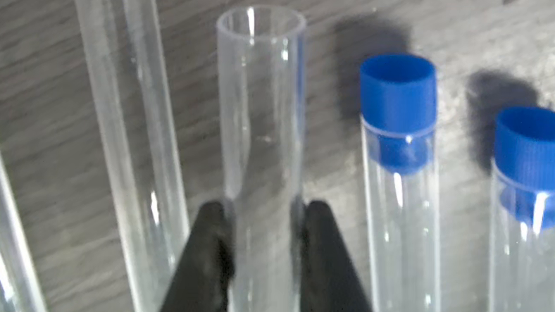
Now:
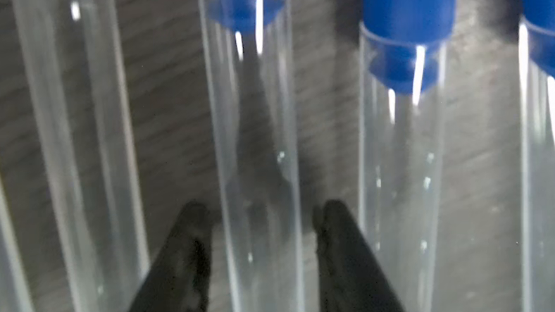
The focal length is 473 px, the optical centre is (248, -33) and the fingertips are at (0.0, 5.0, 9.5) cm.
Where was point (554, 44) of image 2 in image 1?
out of view
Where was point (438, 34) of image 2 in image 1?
out of view
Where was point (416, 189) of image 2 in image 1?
[542, 304]
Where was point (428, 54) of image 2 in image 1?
[553, 199]
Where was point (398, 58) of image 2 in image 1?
[528, 200]
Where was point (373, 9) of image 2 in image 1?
[504, 154]
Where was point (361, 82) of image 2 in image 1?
[492, 207]
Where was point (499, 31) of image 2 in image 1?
out of view
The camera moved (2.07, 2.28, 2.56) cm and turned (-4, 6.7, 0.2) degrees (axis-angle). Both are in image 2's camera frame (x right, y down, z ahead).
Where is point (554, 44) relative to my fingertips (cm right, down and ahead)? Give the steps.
Match in image 1: out of view, so can't triangulate
Depth by eye: about 8.5 cm
Right of the camera = (x - centre x) * depth / focal length = (554 - 248) * 8.5 / 473 = 5.5 cm
Down from the camera = (y - centre y) * depth / focal length = (44 - (-33)) * 8.5 / 473 = 1.4 cm
Offset = (right, down, depth) - fingertips = (5.5, 1.4, 8.5) - (0.0, 5.0, 9.5) = (5.5, -3.6, -1.0) cm
Between the fingers? no
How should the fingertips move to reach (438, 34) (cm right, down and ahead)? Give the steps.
Match in image 1: out of view, so can't triangulate
Depth by eye: about 8.1 cm
Right of the camera = (x - centre x) * depth / focal length = (438 - 248) * 8.1 / 473 = 3.3 cm
Down from the camera = (y - centre y) * depth / focal length = (34 - (-33)) * 8.1 / 473 = 1.1 cm
Offset = (right, down, depth) - fingertips = (3.3, 1.1, 8.1) - (0.0, 5.0, 9.5) = (3.3, -3.9, -1.4) cm
Between the fingers? no
